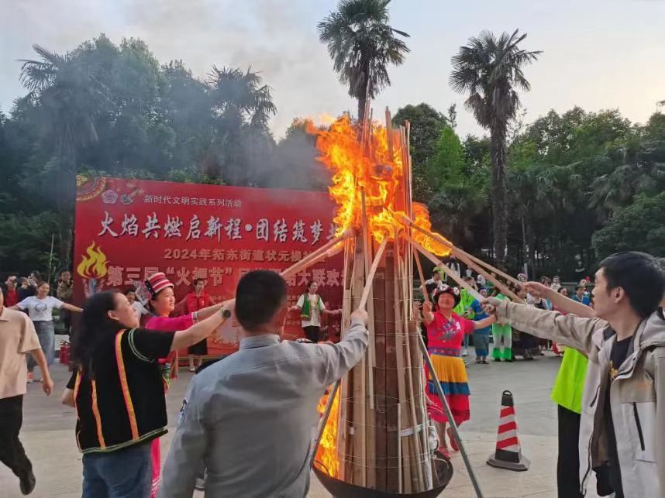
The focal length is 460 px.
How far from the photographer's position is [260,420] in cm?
146

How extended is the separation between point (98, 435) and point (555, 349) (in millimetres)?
9880

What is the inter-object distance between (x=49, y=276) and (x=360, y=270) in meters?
18.1

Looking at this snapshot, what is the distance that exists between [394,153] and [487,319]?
5.92 feet

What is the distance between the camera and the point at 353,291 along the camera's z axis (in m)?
2.74

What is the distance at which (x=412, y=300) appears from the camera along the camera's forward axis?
9.48 feet

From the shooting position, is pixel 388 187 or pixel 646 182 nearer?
pixel 388 187

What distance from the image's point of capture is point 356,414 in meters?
2.69

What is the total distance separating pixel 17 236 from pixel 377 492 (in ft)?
68.5

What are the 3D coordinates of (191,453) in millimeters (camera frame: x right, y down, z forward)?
(-430, 622, 1408)

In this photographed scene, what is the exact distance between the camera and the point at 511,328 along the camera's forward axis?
30.1ft

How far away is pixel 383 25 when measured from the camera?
17.5 meters

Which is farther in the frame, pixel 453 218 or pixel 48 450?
pixel 453 218

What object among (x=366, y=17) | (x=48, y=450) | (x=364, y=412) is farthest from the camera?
(x=366, y=17)

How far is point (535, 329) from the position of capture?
2318 millimetres

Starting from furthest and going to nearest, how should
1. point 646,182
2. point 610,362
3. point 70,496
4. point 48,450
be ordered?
point 646,182 > point 48,450 > point 70,496 > point 610,362

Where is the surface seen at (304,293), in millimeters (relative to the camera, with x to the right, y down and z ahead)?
(-514, 839, 8648)

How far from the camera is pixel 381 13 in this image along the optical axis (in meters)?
17.4

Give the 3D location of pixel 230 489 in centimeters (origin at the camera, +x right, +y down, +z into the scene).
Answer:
(-32, 76, 146)

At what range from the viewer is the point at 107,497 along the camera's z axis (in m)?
2.19

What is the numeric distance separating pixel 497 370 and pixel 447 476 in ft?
19.7

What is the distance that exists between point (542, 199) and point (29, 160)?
82.2ft

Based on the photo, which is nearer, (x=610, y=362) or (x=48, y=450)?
(x=610, y=362)
